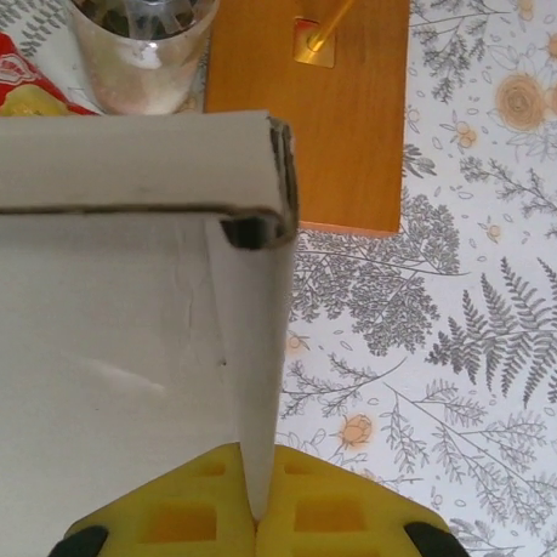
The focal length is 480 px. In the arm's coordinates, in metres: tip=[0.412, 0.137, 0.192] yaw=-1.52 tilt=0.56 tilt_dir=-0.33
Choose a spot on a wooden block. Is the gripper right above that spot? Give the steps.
Wooden block: at (344, 109)
Going straight down, the gripper lands at: (178, 379)
Offset right in the image ~ 0.094 m
Offset up in the image ~ 0.154 m
Image right, in the arm's axes = (cos(yaw), sin(yaw)) = (cos(-1.52), sin(-1.52)) = (0.051, -0.999)
Image up, in the arm's axes = (-sin(yaw), cos(yaw)) = (0.999, 0.051)
Move = offset right * image right + offset up * image up = 0.094 * (0.051, -0.999) + 0.154 * (0.999, 0.051) = (0.159, -0.086) m
New position = tip + move = (0.412, 0.137) + (0.159, -0.086) = (0.571, 0.051) m
Distance to move = sqrt(0.159**2 + (-0.086)**2) = 0.181 m
Lined up (within 0.02 m)? 0.181 >= 0.02, so no
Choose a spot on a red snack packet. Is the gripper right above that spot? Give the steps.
Red snack packet: at (0, 84)
Going straight down, the gripper lands at: (178, 379)
Offset right in the image ~ -0.088 m
Offset up in the image ~ 0.146 m
Image right, in the arm's axes = (cos(yaw), sin(yaw)) = (cos(-1.52), sin(-1.52)) = (0.051, -0.999)
Image up, in the arm's axes = (-sin(yaw), cos(yaw)) = (0.999, 0.051)
Move = offset right * image right + offset up * image up = -0.088 * (0.051, -0.999) + 0.146 * (0.999, 0.051) = (0.141, 0.095) m
New position = tip + move = (0.412, 0.137) + (0.141, 0.095) = (0.553, 0.232) m
Distance to move = sqrt(0.141**2 + 0.095**2) = 0.170 m
Lined up (within 0.02 m)? 0.170 >= 0.02, so no
